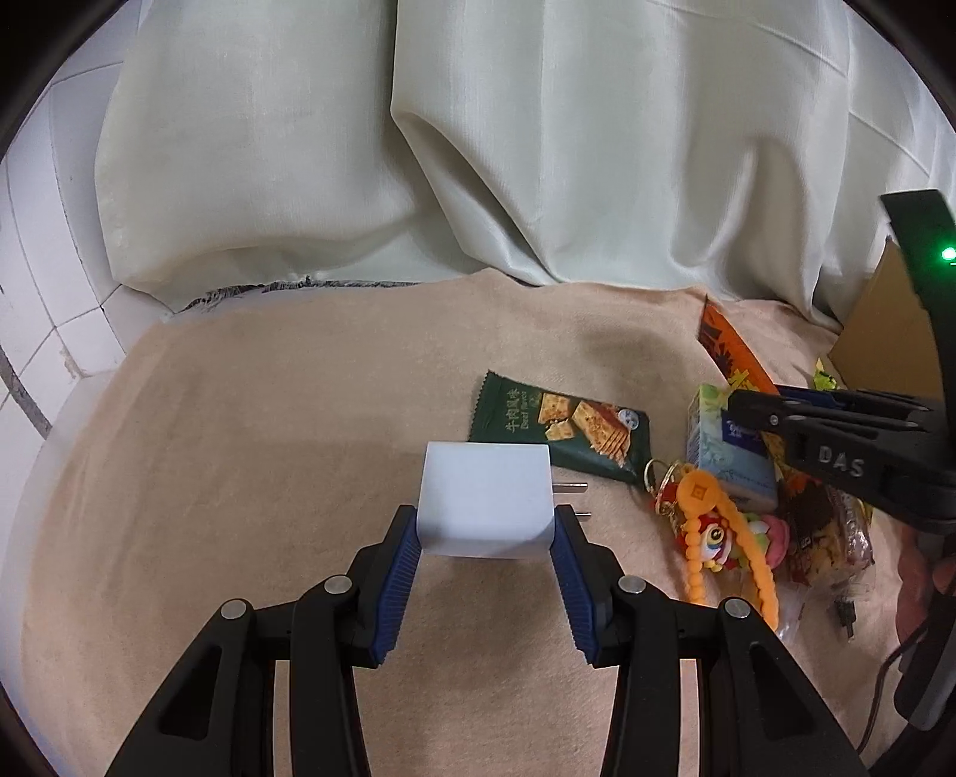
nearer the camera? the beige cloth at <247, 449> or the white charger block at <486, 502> the white charger block
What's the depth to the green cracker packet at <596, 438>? 17.4 cm
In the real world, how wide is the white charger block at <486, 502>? 4.4 cm
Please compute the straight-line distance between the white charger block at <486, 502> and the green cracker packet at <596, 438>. 8.1 cm
